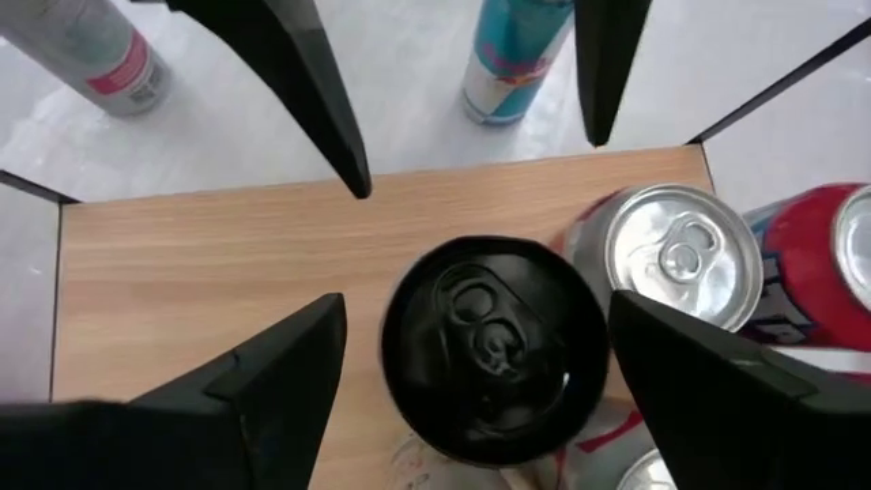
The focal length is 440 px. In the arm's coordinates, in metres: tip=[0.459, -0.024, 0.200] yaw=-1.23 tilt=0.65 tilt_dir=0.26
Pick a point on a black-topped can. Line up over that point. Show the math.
Black-topped can: at (493, 347)
Spot straight below the gripper: (477, 319)
Offset right in the picture ~ 0.003 m
Offset up in the picture ~ -0.007 m
Picture right, in the arm's axes = (cos(yaw), sin(yaw)) = (cos(-1.23), sin(-1.23)) = (0.334, -0.942)
Picture up, in the arm's axes = (-sin(yaw), cos(yaw)) = (0.942, 0.334)
Move = offset right * picture right + offset up * picture up = 0.003 * (0.334, -0.942) + (-0.007) * (0.942, 0.334) = (-0.006, -0.005) m
Goal = tip + move = (0.459, -0.024) + (-0.006, -0.005) = (0.453, -0.029) m
Length of the move = sqrt((-0.006)**2 + (-0.005)**2) = 0.008 m
Lined up to begin with (within 0.02 m)? 0.008 < 0.02, so yes
